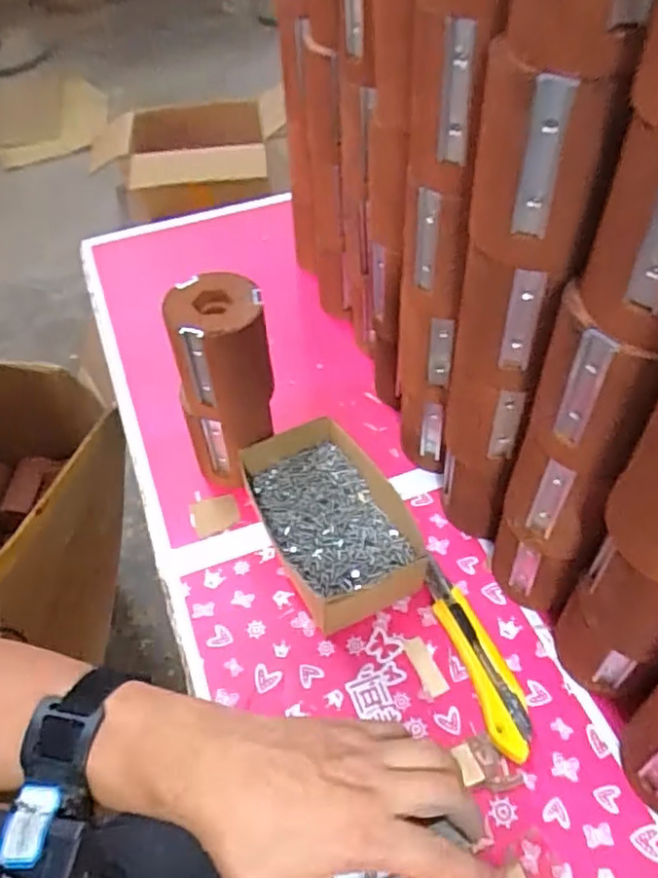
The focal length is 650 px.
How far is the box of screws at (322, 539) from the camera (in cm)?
58.7
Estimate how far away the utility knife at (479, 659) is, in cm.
52.2
